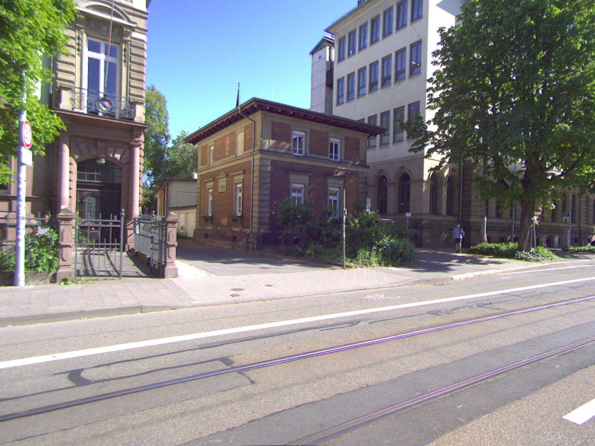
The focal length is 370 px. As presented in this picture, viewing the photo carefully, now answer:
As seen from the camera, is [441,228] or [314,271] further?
[441,228]

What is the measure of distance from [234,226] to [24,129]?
13590 mm

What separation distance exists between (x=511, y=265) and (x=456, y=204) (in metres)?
12.8

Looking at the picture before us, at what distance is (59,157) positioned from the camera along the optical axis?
1299 cm

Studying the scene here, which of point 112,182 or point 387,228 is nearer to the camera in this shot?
point 112,182

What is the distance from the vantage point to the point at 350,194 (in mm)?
22578

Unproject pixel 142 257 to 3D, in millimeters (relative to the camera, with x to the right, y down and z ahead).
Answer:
(-5253, 1121, 12187)

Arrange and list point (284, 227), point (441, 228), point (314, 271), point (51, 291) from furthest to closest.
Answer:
point (441, 228), point (284, 227), point (314, 271), point (51, 291)

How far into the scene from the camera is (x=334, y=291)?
377 inches

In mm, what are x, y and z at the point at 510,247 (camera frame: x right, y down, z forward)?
(12159, 1338, 21369)

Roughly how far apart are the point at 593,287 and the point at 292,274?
8.13 m

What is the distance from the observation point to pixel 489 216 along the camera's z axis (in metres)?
30.4

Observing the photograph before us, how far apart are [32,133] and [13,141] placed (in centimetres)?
69

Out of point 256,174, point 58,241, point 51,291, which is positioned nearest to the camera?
point 51,291

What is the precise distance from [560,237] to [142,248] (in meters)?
34.3

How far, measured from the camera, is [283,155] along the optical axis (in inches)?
774

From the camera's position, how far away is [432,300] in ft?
26.3

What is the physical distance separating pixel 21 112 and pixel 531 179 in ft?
73.7

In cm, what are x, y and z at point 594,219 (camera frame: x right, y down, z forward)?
(3371, -40, 4291)

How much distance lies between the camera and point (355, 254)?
14.4m

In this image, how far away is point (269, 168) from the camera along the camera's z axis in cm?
1927

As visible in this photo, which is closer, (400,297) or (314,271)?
(400,297)

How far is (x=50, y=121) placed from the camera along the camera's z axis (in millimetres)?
8692
